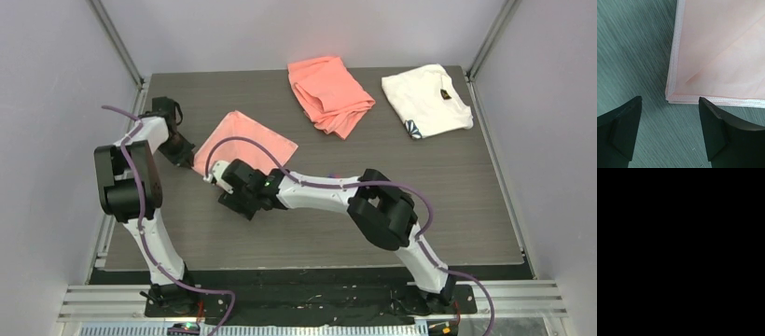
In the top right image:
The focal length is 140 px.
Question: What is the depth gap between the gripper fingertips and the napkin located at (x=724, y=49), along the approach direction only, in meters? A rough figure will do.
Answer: 0.06

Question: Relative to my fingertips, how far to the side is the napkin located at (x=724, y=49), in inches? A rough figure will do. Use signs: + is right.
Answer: 3

